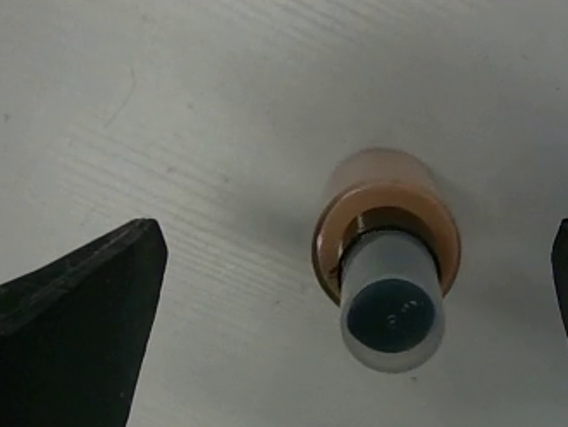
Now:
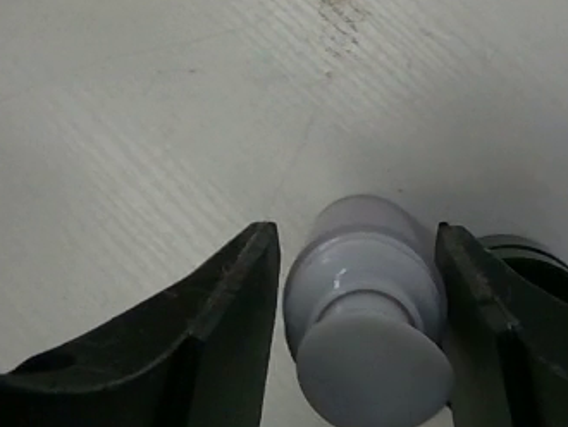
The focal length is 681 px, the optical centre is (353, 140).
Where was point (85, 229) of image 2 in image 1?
out of view
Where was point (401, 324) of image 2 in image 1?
moved
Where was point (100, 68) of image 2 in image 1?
out of view
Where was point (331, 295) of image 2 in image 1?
moved
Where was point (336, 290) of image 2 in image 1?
moved
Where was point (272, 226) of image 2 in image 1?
on the gripper
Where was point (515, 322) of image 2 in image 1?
on the gripper
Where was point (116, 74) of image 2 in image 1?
out of view
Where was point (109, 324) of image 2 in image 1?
on the gripper
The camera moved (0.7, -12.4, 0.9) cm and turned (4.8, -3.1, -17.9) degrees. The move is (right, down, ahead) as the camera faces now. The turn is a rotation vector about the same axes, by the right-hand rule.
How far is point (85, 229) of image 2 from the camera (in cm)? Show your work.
Same point in image 1: out of view, so can't triangulate
Depth by eye: about 20.3 cm
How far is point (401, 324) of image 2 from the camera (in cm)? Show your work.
Same point in image 1: it moved, so can't triangulate
Depth by eye: about 9.6 cm
